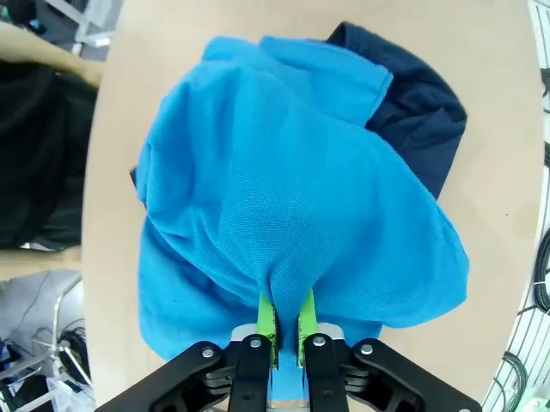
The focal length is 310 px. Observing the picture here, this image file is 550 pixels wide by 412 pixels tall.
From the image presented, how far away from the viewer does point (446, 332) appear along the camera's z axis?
302mm

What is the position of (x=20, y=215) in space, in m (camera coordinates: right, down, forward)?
(-0.402, 0.014, 0.371)

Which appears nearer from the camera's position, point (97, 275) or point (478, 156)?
point (478, 156)

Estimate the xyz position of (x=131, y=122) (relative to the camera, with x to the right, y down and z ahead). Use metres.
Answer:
(-0.188, -0.111, 0.367)

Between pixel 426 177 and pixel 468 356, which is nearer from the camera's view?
pixel 426 177

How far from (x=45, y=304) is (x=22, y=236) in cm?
167.1

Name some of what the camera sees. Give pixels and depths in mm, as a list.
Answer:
- navy bottoms (417,108): 268 mm

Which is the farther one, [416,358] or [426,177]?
[416,358]

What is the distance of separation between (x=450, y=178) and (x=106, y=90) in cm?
45.4

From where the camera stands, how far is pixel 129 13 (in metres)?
0.364

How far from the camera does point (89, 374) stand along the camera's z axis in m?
1.385

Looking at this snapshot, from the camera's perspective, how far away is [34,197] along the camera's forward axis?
391 millimetres

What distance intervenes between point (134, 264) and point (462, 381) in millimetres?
450

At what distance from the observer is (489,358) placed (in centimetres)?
28.9

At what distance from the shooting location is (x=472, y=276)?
29.5 cm

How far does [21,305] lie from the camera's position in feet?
5.296

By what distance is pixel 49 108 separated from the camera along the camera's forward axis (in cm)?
37.3

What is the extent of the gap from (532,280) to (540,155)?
0.850 feet
